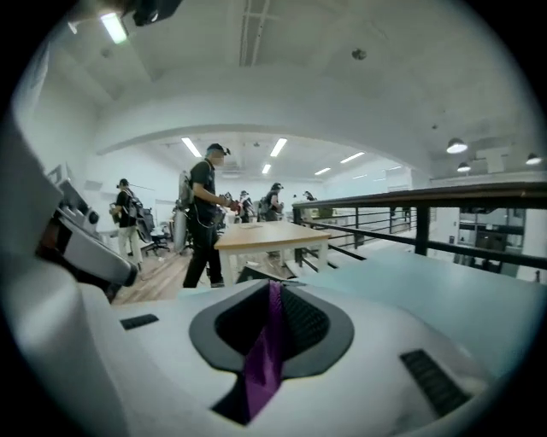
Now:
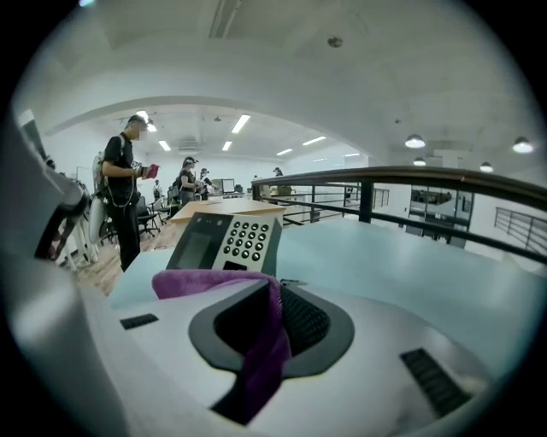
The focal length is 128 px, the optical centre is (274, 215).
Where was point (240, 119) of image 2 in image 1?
[278, 143]
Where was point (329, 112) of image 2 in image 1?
[365, 127]
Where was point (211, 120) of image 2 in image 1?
[251, 146]
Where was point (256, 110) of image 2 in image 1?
[290, 133]
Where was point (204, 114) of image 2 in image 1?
[244, 140]
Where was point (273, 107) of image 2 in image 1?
[309, 129]
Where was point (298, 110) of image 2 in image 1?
[334, 129]
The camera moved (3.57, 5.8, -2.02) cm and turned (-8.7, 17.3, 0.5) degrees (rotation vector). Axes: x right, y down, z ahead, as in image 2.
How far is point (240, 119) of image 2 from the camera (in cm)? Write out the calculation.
Match in image 1: (278, 143)
Lens distortion: too large to triangulate
Depth by eye ≈ 291.5 cm
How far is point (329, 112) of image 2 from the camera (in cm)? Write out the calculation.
Match in image 1: (365, 127)
Lens distortion: too large to triangulate
Depth by eye ≈ 216.3 cm
